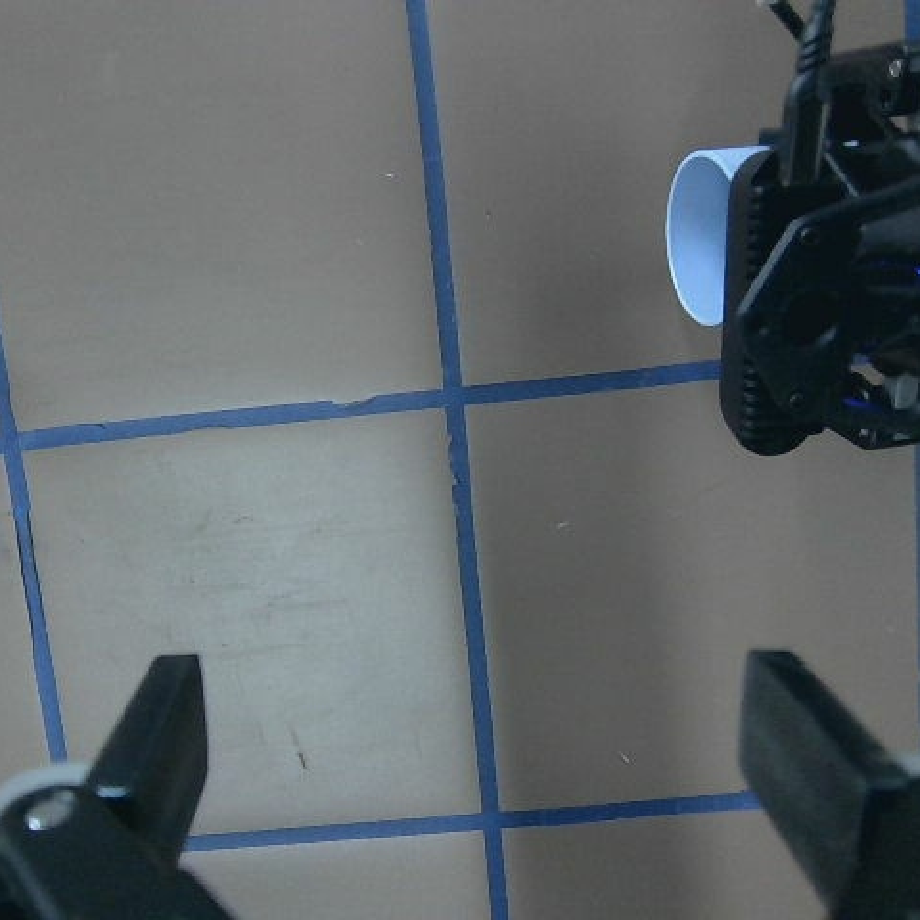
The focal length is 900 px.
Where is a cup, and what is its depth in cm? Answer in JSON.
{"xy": [700, 196], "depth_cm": 41.1}
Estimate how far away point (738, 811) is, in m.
0.490
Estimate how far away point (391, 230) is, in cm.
45.6
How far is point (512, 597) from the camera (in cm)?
48.0
